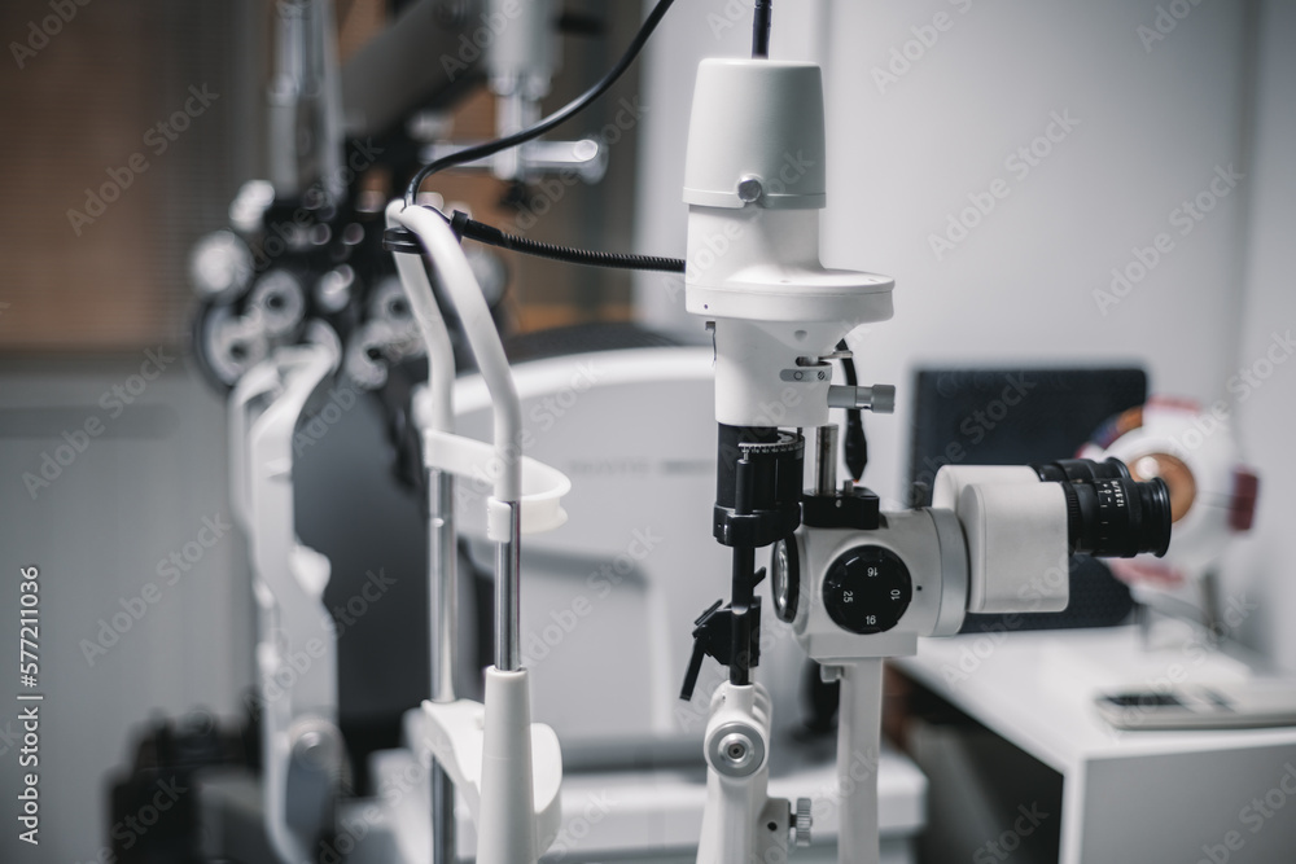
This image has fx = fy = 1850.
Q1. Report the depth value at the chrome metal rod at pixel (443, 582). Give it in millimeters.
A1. 1087

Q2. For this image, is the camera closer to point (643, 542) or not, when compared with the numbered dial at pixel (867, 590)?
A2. No

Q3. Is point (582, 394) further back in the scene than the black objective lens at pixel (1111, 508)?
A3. Yes

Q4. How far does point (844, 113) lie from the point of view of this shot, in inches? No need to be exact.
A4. 59

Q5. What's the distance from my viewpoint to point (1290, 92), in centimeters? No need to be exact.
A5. 152

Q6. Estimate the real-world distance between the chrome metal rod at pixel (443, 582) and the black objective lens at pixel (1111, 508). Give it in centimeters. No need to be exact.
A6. 39

